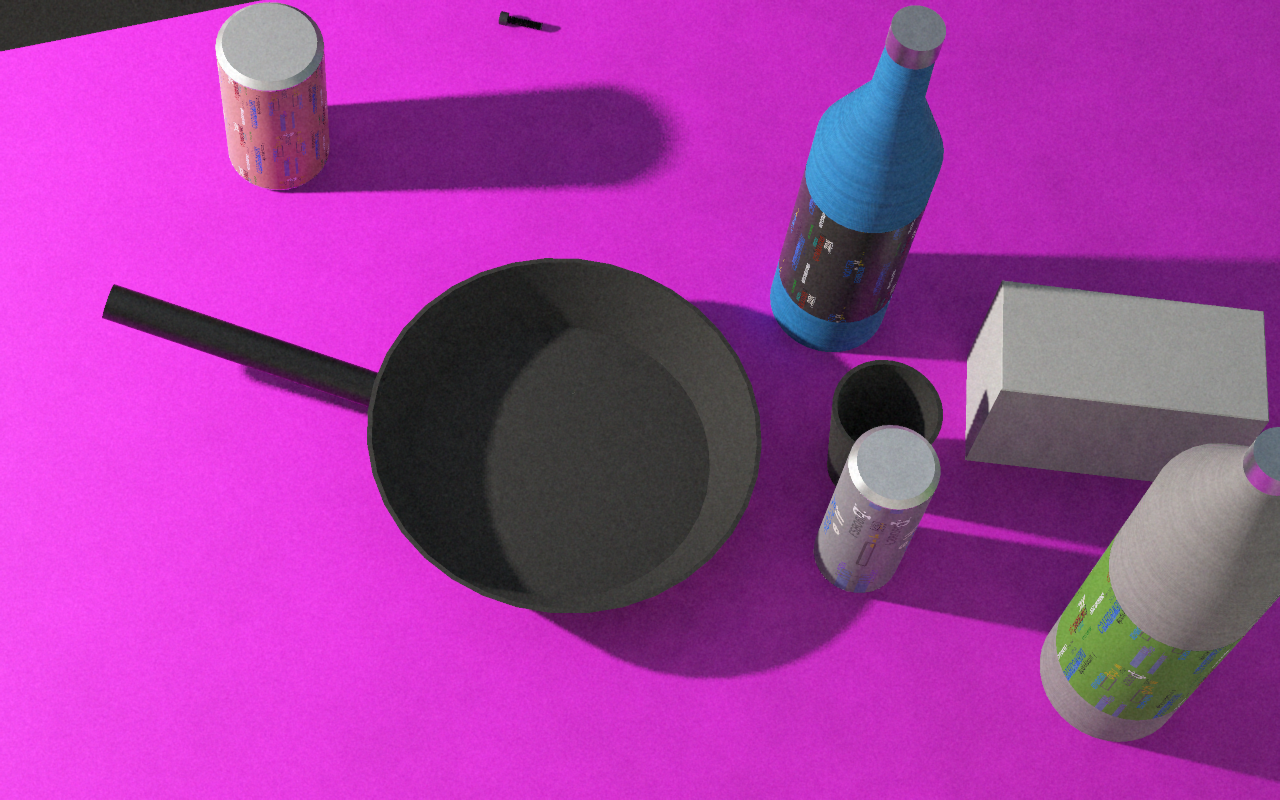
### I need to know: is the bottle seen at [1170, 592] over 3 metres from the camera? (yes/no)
No

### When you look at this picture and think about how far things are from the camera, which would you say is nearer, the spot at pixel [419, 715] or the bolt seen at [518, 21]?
The spot at pixel [419, 715]

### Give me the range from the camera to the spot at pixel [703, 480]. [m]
Around 1.43 metres

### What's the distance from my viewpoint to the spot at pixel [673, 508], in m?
Around 1.42 metres

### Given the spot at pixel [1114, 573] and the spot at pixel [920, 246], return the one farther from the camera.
The spot at pixel [920, 246]

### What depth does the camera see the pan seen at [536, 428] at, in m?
Around 1.44 metres

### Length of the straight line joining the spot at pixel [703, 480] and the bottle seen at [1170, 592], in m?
Around 0.34 metres

